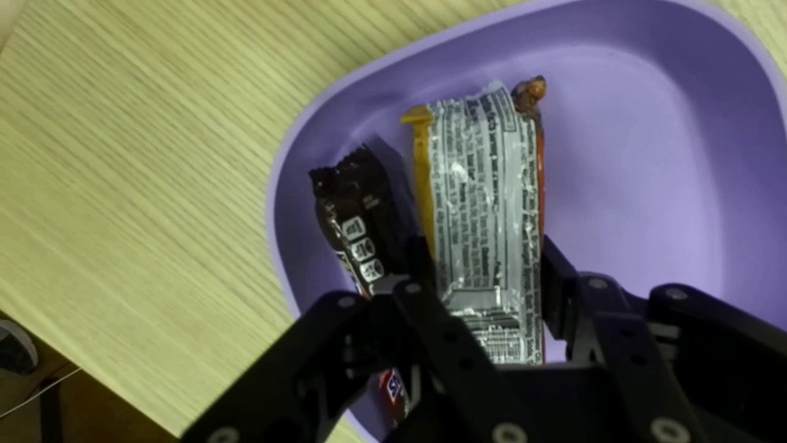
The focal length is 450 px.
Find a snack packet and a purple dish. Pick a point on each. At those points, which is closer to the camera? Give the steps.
Snack packet: at (476, 152), depth ≈ 13.9 cm
Purple dish: at (665, 160), depth ≈ 17.5 cm
Comparison: 13.9 < 17.5
Closer to the camera: snack packet
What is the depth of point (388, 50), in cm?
17.5
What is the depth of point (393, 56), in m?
0.147
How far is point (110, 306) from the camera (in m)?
0.226
